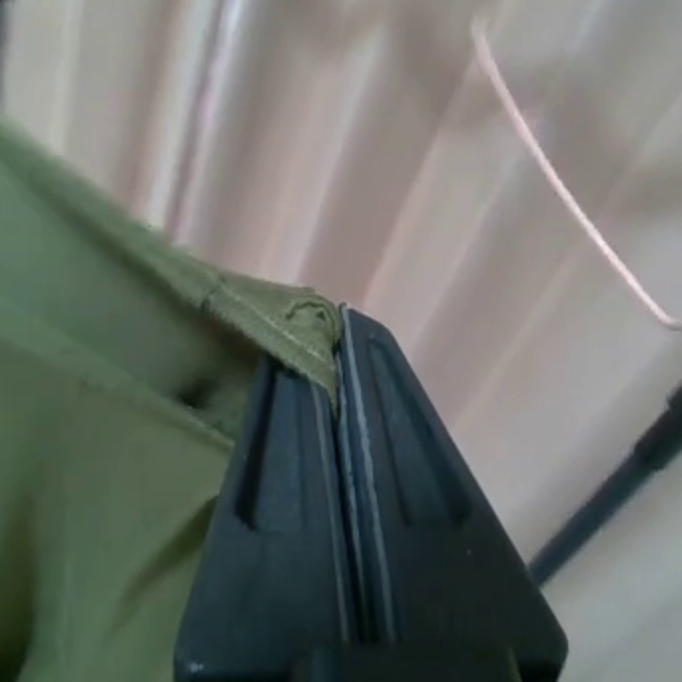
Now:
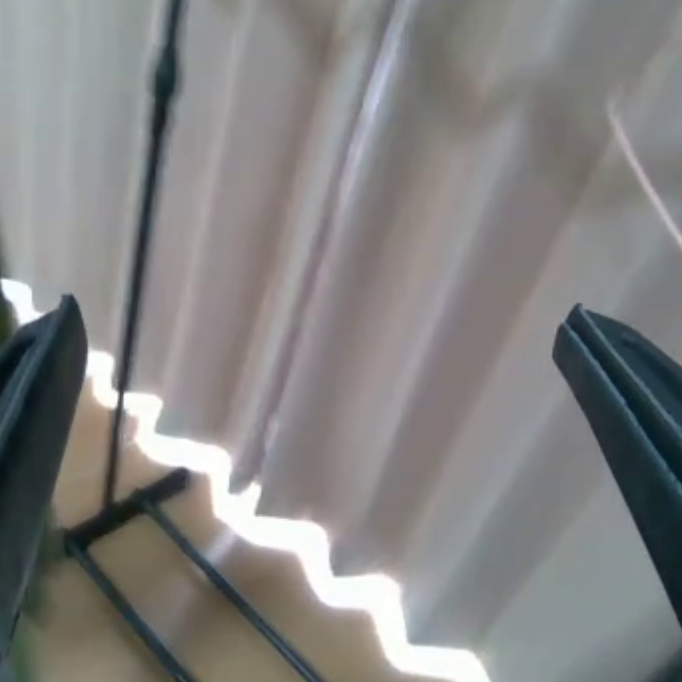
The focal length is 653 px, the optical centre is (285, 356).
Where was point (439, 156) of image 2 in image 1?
[304, 74]
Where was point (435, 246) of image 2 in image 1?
[305, 171]
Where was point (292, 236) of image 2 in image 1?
[155, 166]
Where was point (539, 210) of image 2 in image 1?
[407, 130]
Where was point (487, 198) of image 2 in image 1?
[355, 119]
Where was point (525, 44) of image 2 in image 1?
out of view
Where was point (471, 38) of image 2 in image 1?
out of view
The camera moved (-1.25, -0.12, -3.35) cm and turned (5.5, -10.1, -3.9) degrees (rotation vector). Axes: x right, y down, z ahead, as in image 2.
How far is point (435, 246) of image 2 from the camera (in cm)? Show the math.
Same point in image 1: (305, 171)
Lens distortion: small
Without the rotation = (305, 171) rotated by (-5.5, 10.1, 3.9) degrees = (431, 240)
Shift in y = 240 - 246 = -6 px, too small to triangulate
Depth ≈ 81.4 cm
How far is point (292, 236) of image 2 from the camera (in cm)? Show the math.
Same point in image 1: (155, 166)
Lens distortion: small
Without the rotation = (155, 166) rotated by (-5.5, 10.1, 3.9) degrees = (284, 231)
Shift in x = 284 - 292 = -8 px, too small to triangulate
Depth ≈ 94.3 cm
